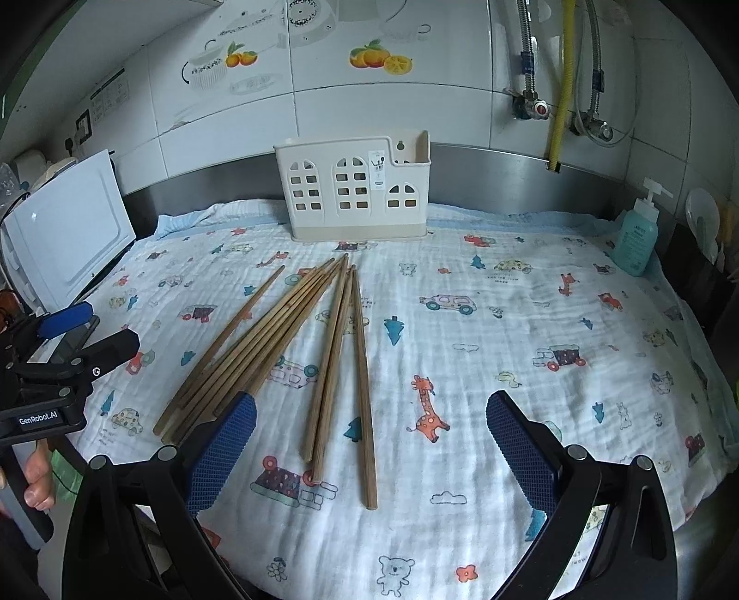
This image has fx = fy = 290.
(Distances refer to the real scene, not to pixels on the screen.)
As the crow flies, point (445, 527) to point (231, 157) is 61.8 cm.
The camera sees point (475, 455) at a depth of 16.2 cm.
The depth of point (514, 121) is 35.3 cm.
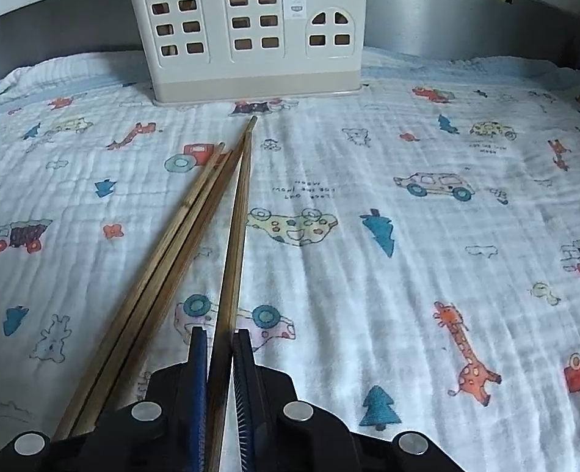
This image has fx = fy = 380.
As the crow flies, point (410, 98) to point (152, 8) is 23.6 cm.
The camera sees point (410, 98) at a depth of 32.2 cm.
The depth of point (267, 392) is 8.7 cm.
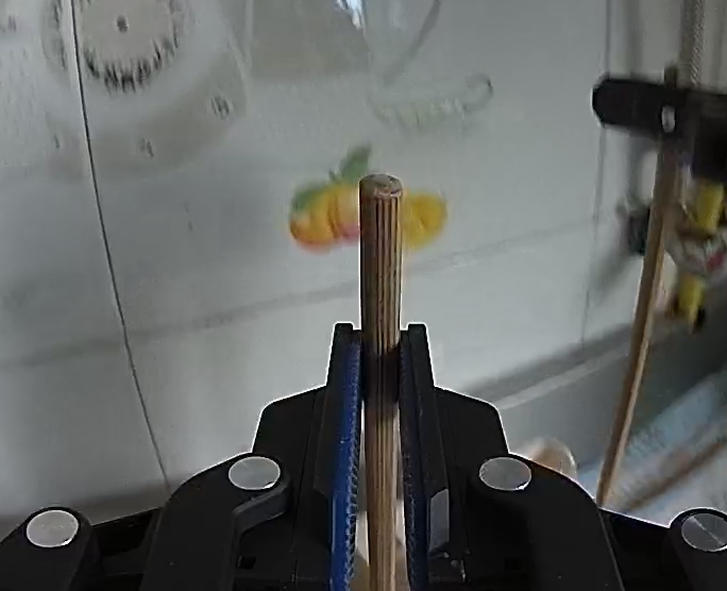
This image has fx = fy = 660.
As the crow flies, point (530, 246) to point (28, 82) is 33.0 cm.
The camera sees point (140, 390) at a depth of 35.9 cm.
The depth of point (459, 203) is 39.8 cm.
